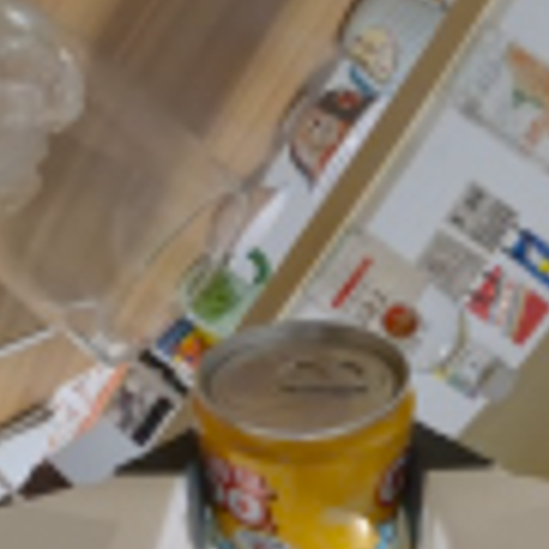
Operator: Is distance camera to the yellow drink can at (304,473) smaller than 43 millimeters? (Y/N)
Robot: N
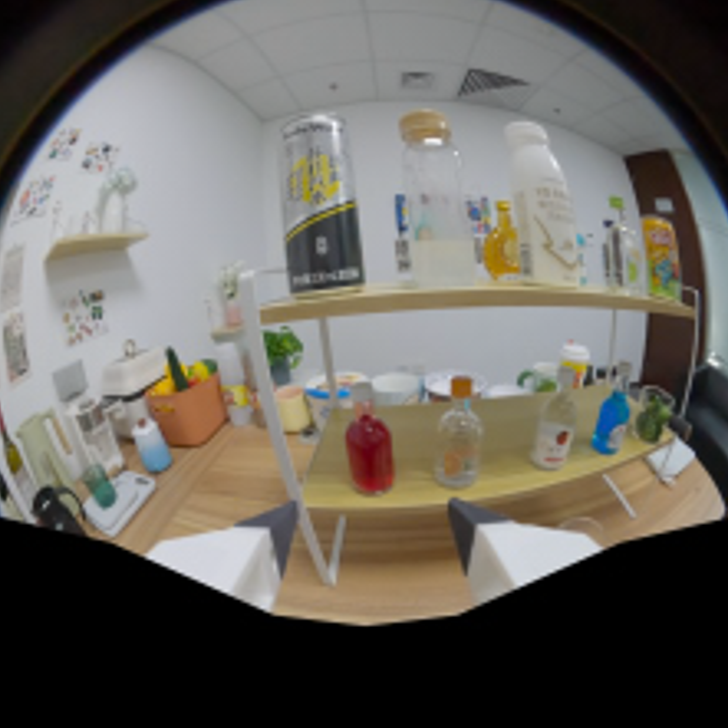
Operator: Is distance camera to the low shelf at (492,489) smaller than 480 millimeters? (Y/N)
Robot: Y
